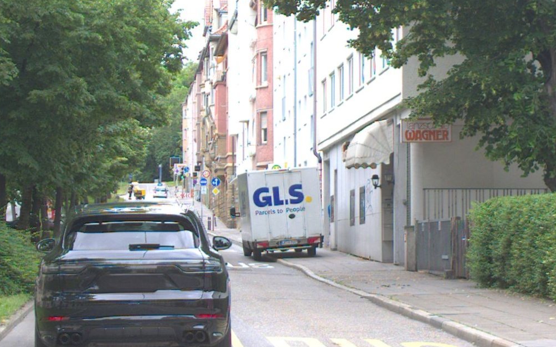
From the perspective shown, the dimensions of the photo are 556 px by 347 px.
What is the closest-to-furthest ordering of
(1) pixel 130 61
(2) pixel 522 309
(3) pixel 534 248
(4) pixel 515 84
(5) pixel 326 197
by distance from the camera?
(2) pixel 522 309, (3) pixel 534 248, (4) pixel 515 84, (1) pixel 130 61, (5) pixel 326 197

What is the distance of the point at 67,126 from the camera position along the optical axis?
45.2 meters

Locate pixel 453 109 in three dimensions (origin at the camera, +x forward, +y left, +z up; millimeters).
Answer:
(39851, -3676, 1329)

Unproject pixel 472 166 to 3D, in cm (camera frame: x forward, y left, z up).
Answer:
(4920, -504, 18)

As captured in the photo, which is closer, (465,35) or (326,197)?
(465,35)

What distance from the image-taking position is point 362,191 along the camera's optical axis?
60.7m

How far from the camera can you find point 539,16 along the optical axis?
130 feet

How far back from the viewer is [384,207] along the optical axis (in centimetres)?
5509

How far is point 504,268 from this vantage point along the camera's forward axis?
35.6m

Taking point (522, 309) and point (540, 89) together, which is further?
point (540, 89)

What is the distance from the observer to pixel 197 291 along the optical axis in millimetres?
17965

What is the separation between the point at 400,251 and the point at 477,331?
27016 millimetres

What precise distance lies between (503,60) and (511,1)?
6588mm

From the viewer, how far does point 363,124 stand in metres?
59.8

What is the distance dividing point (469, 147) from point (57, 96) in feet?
35.6

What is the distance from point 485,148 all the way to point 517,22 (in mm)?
8809

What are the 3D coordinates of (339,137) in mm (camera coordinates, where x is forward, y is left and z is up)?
(67952, -2212, 1277)

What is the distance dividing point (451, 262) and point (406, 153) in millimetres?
5546

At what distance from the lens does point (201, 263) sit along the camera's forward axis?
18.0m

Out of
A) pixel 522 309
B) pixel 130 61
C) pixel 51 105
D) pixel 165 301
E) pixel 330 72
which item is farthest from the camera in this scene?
pixel 330 72

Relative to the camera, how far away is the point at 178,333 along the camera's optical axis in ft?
58.6

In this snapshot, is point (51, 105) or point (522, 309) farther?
point (51, 105)

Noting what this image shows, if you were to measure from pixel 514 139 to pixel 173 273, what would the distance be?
75.1ft
